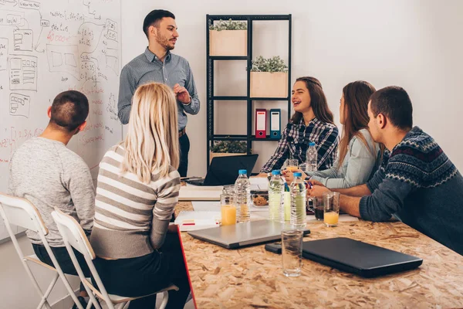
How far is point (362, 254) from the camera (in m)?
1.430
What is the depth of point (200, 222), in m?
1.933
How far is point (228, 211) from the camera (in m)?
1.889
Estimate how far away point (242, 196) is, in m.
2.031
